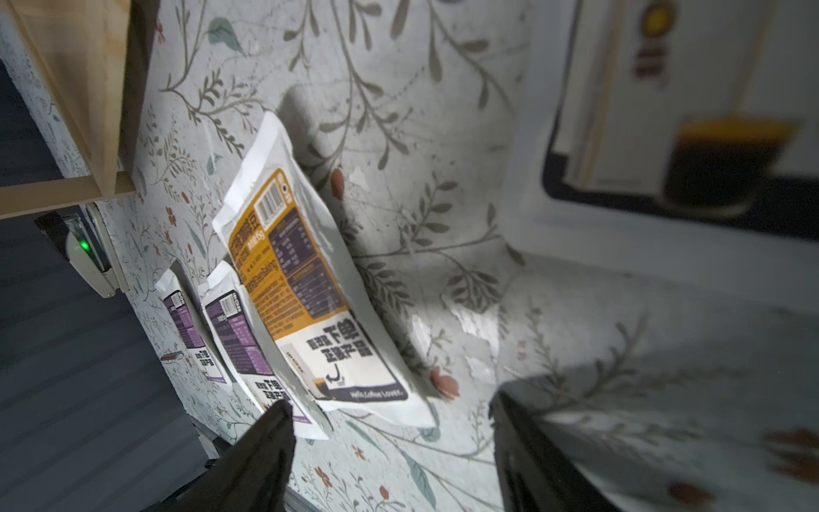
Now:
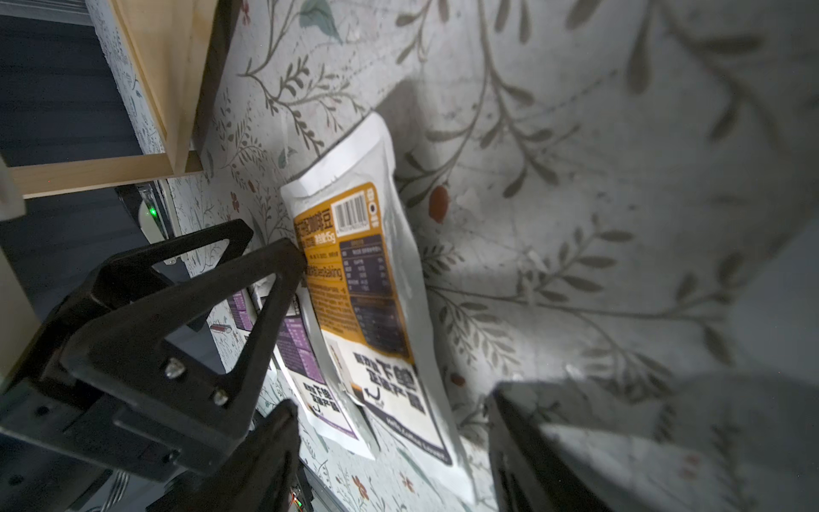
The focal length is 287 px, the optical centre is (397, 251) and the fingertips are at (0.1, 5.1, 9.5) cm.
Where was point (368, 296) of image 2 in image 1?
[300, 268]
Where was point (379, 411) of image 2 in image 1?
[341, 390]
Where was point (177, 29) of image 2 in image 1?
[90, 48]
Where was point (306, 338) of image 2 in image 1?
[250, 333]
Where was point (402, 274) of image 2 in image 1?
[320, 234]
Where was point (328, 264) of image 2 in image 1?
[264, 262]
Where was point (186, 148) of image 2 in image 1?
[114, 168]
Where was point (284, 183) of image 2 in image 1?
[215, 188]
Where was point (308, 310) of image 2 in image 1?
[250, 306]
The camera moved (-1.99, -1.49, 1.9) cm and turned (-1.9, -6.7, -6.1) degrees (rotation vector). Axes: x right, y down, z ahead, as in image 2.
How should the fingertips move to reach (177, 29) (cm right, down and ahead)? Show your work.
In image 1: (90, 48)
Lens distortion: small
Without the rotation = (90, 48) rotated by (1.9, 6.7, 6.1) degrees = (169, 28)
Parallax in x = 169 - 177 = -8 px, too small to triangulate
Depth ≈ 14.4 cm
Right of the camera ≈ -11.1 cm
Down from the camera ≈ -10.4 cm
From the fingertips = (right, down, depth) - fingertips = (-11.1, -10.4, 14.4) - (0.1, 5.1, 9.5) = (-11.2, -15.5, 4.9) cm
Between the fingers? no
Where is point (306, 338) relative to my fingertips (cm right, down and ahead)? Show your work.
In image 1: (250, 333)
Lens distortion: small
Without the rotation = (250, 333) rotated by (1.9, 6.7, 6.1) degrees = (284, 306)
Parallax in y = 306 - 338 = -32 px
Pixels from centre = 306 - 251 = 55 px
Depth = (focal length * move down - pixels from centre * move ahead) / parallax = (287 * (-1.49) - 55 * 1.9) / (-32) = (-427.63 - 104.5) / (-32) = -532.13 / (-32) = 16.6 cm
Right of the camera ≈ -5.3 cm
Down from the camera ≈ 4.7 cm
From the fingertips = (right, down, depth) - fingertips = (-5.3, 4.7, 16.6) - (0.1, 5.1, 9.5) = (-5.4, -0.4, 7.1) cm
Between the fingers? no
